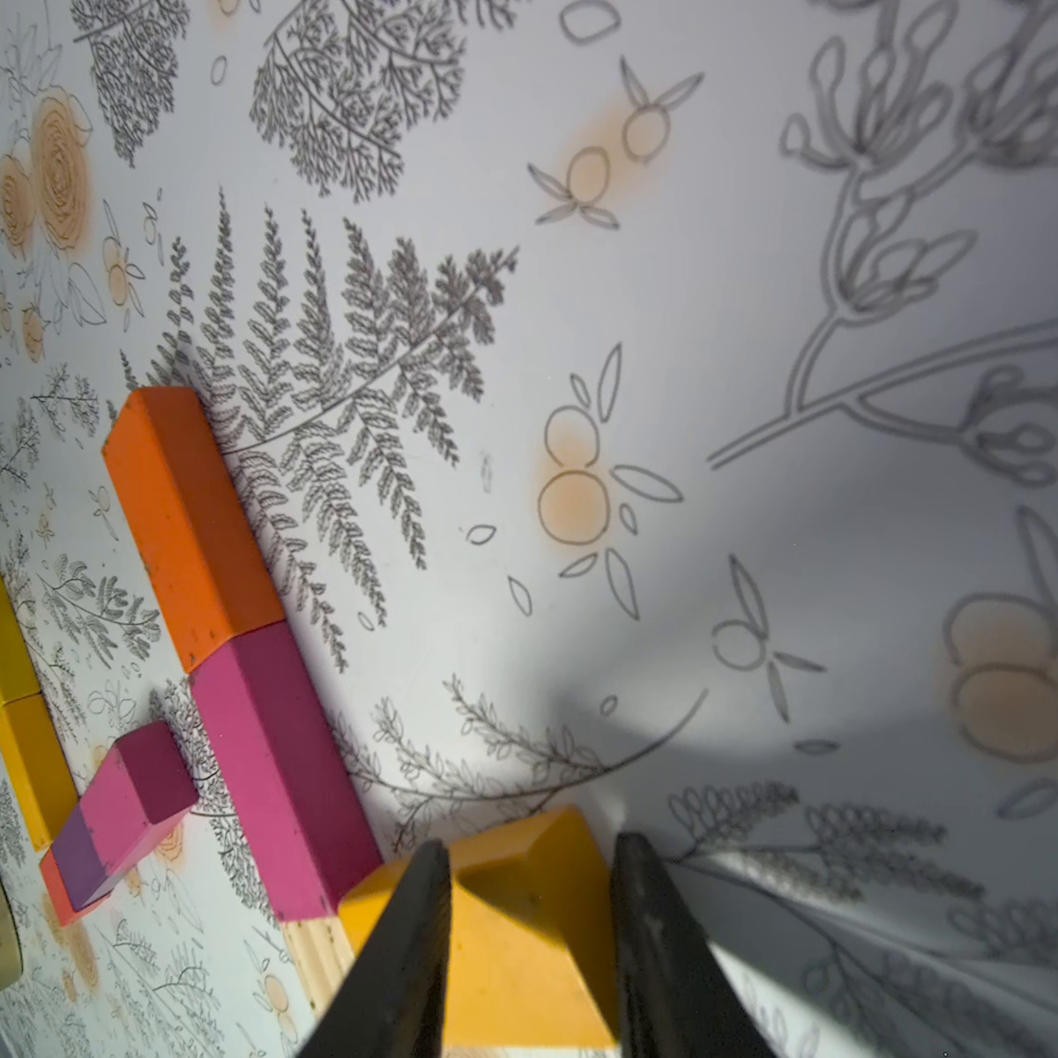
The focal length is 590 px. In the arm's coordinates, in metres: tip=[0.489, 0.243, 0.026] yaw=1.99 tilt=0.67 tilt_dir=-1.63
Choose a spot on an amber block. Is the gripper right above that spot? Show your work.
Amber block: pixel (524, 944)
Going straight down, the gripper lands at: (529, 871)
Offset right in the picture ≈ 0.000 m
Offset up in the picture ≈ -0.011 m
Picture right, in the arm's axes = (cos(yaw), sin(yaw)) = (cos(1.99), sin(1.99)) = (-0.407, 0.913)
Picture up, in the arm's axes = (-sin(yaw), cos(yaw)) = (-0.913, -0.407)
Move = offset right × picture right + offset up × picture up = 0.000 × (-0.407, 0.913) + (-0.011) × (-0.913, -0.407) = (0.010, 0.004) m
New position = tip + move = (0.489, 0.243) + (0.010, 0.004) = (0.499, 0.247) m
Length of the move = √(0.010² + 0.004²) = 0.011 m
Lined up (within 0.02 m)? 0.011 < 0.02, so yes
